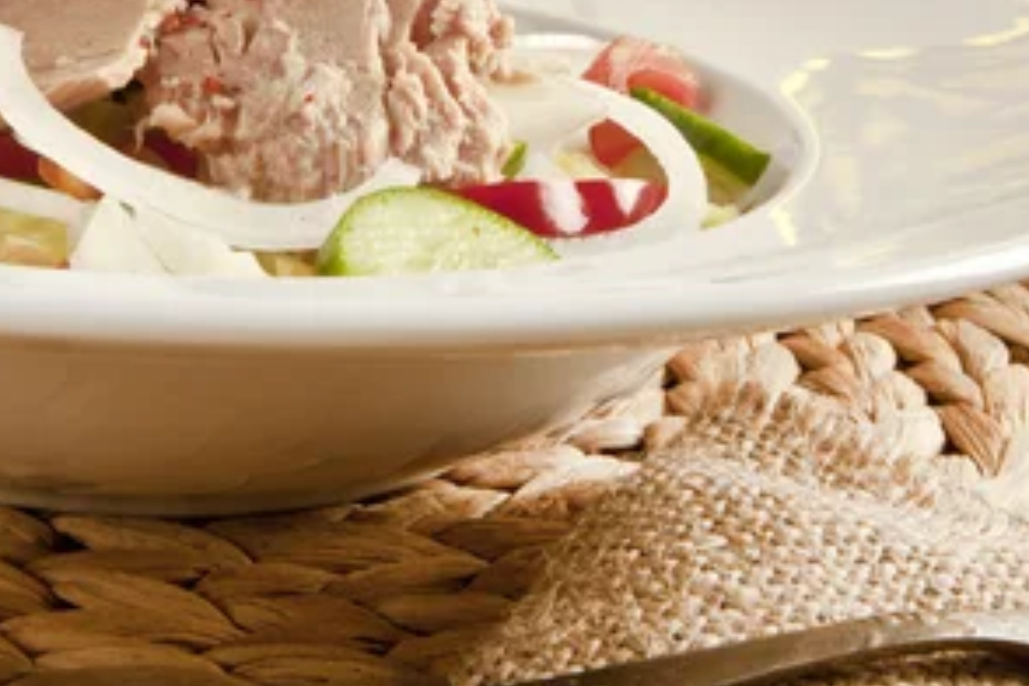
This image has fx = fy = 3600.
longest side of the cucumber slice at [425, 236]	3.2 cm
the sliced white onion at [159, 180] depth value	51.0 cm
